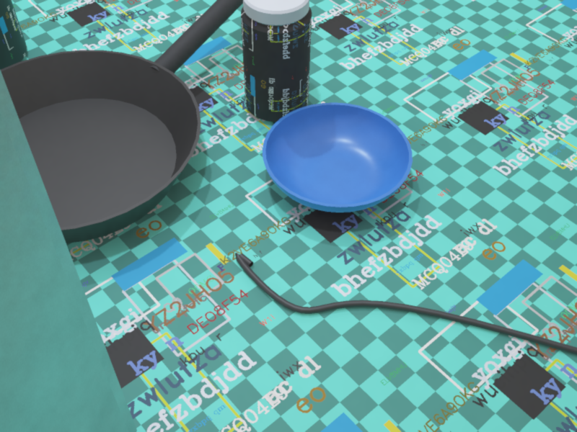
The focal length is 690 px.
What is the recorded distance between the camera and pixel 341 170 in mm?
646

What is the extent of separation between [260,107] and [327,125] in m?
0.069

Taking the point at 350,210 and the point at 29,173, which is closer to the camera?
the point at 29,173

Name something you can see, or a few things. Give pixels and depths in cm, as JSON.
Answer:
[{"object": "bowl", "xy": [337, 156], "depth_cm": 65.8}]

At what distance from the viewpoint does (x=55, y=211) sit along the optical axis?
1.997 ft

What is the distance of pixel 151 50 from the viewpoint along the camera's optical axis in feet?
2.534

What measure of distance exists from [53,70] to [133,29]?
0.450 feet

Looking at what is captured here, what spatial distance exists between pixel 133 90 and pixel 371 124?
0.805 feet

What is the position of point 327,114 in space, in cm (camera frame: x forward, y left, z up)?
(66.7, -3.8, 9.9)

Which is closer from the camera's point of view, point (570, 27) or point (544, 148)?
point (544, 148)

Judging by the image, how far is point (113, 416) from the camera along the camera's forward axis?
41.0cm

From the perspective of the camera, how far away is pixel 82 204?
61.5 centimetres

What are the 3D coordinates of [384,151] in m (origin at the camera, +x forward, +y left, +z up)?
(0.650, -0.091, 0.061)

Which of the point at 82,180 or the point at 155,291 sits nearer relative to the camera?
the point at 155,291

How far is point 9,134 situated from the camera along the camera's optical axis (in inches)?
10.17

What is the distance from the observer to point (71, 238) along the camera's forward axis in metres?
0.576

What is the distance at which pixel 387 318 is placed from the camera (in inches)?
21.42

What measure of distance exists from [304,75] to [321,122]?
1.86 inches
